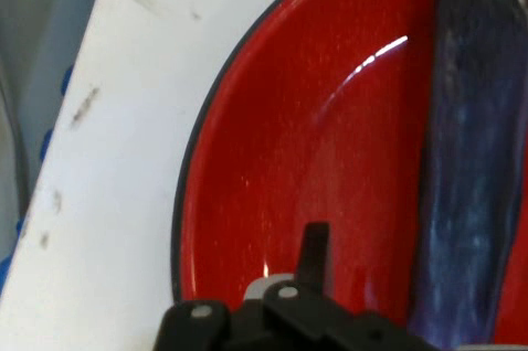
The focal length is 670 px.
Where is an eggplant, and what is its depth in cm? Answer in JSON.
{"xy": [481, 134], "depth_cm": 22.4}
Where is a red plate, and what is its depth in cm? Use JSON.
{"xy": [297, 168], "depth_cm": 25.7}
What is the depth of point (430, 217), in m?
0.223
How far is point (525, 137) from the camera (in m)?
0.226
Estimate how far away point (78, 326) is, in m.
0.248
